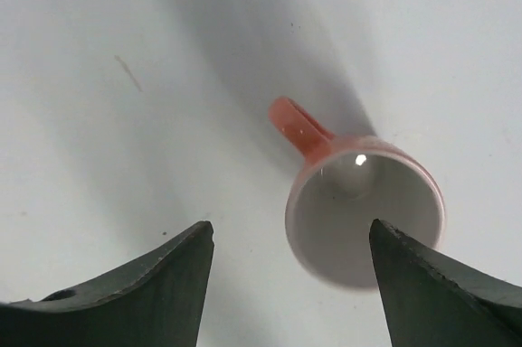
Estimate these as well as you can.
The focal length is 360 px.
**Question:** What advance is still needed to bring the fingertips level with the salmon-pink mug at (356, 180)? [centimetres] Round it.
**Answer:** around 7 centimetres

